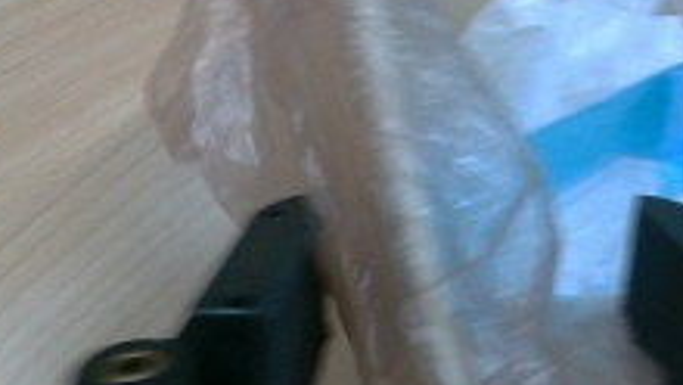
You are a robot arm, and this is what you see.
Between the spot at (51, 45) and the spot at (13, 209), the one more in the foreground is the spot at (13, 209).
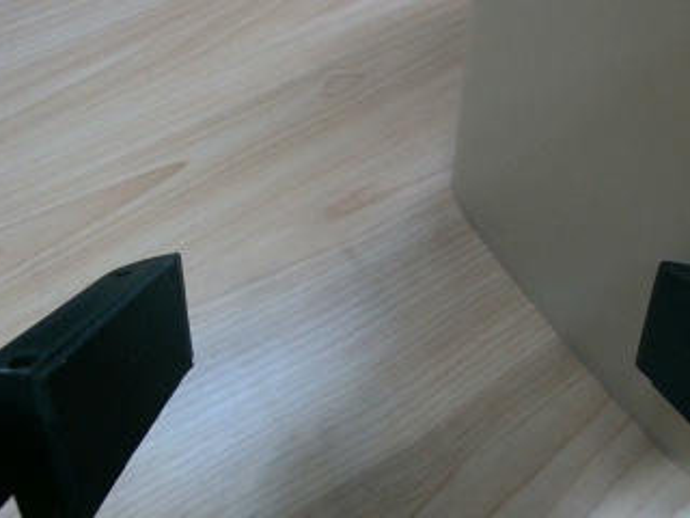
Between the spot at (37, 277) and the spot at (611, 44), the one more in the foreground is the spot at (611, 44).
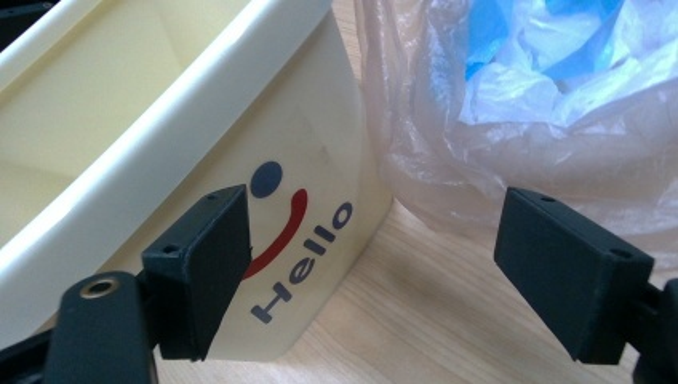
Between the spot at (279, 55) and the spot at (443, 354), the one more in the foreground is the spot at (279, 55).
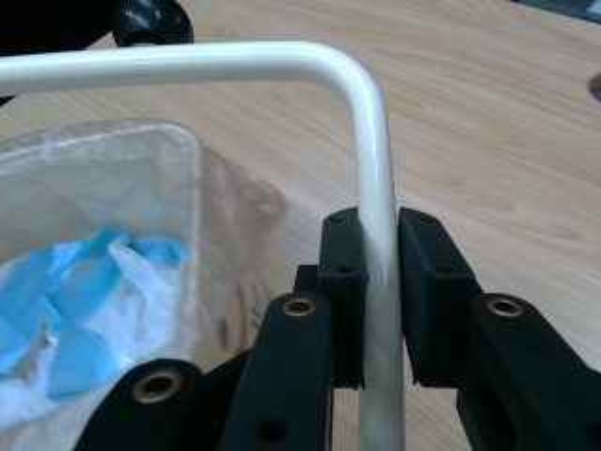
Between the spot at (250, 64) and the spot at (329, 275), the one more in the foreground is the spot at (329, 275).
